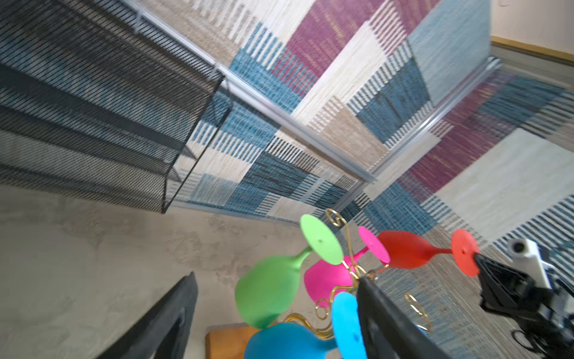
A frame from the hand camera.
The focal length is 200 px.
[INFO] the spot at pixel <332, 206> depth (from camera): 105 cm
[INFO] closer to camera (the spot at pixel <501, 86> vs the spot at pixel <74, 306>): The spot at pixel <74, 306>
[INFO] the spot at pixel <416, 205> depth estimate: 81 cm
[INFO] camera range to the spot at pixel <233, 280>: 55 cm
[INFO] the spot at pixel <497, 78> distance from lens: 73 cm
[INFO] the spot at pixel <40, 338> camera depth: 29 cm
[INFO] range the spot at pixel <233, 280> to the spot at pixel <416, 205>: 75 cm
